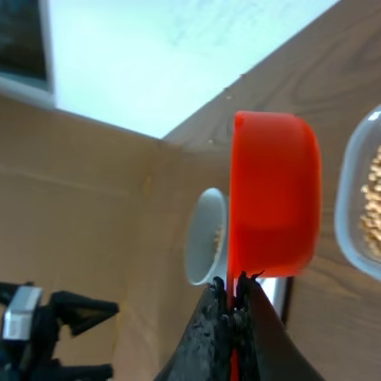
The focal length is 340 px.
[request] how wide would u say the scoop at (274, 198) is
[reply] About 27 millimeters
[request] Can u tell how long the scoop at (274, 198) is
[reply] About 53 millimeters
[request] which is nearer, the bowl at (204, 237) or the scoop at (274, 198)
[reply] The scoop
